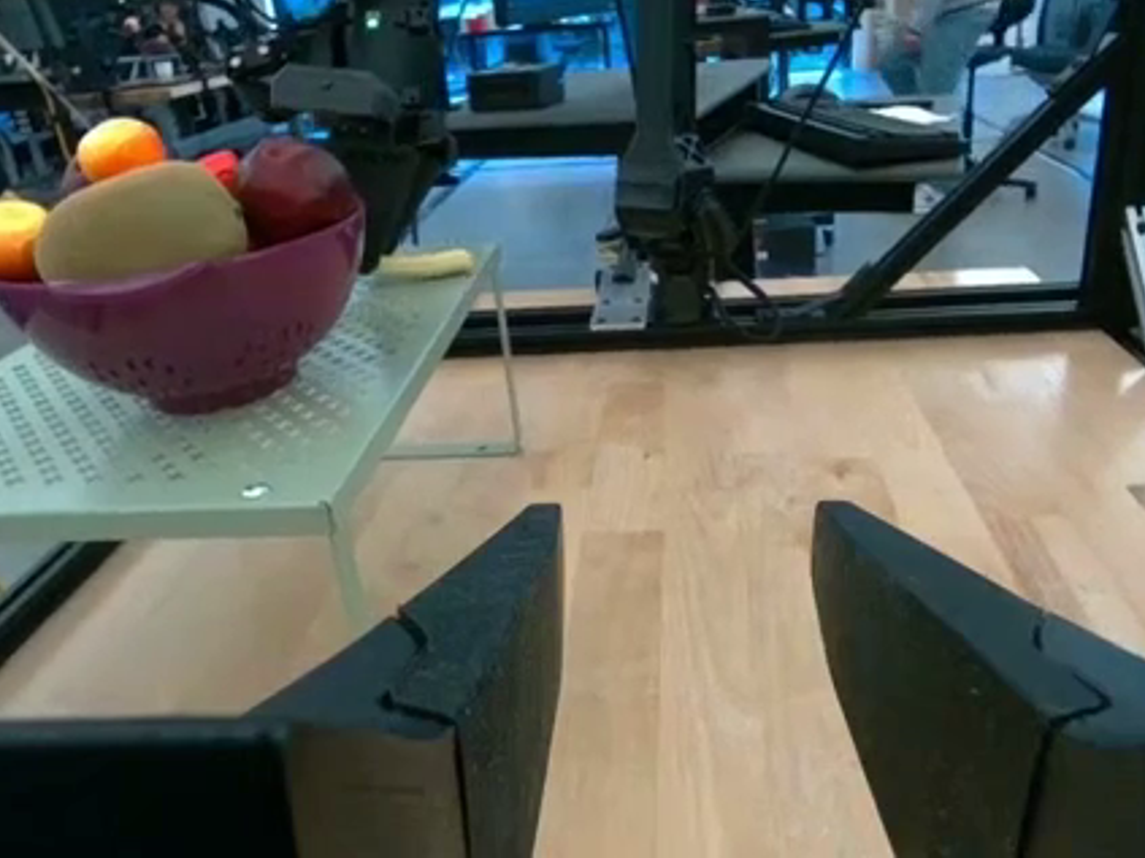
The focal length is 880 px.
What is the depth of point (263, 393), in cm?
37.7
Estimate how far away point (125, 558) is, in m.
0.55
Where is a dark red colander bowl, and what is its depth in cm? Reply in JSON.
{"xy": [196, 334], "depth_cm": 31.6}
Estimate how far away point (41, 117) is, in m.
4.00
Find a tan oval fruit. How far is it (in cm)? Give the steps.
Location: (147, 223)
Opposite edges: (124, 174), (147, 274)
Size in pixels = √((147 − 124)² + (274 − 174)²) = 103 px
Physical size ≈ 3.6 cm
Distance = focal length × physical size ÷ size in pixels = 880 × 3.6 ÷ 103 = 30.8 cm
